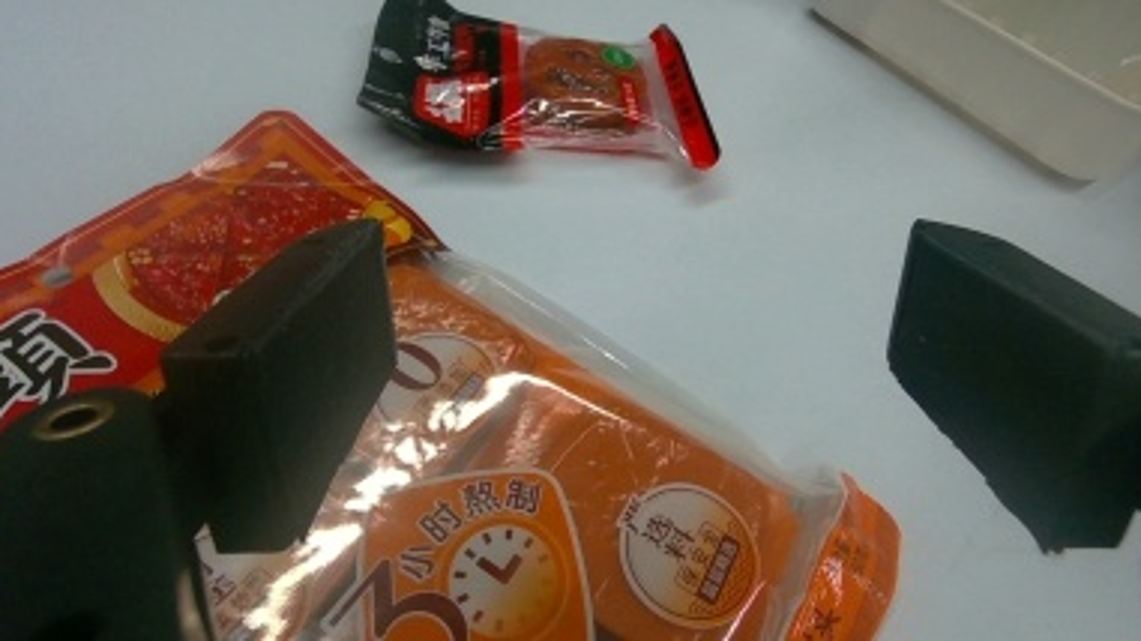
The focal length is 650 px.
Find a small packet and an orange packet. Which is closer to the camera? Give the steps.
Small packet: pixel (543, 76), depth ≈ 29.3 cm
Orange packet: pixel (570, 522), depth ≈ 16.0 cm
Comparison: 16.0 < 29.3
Closer: orange packet
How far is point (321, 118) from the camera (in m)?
0.275
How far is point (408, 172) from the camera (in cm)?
26.3
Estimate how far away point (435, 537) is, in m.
0.151
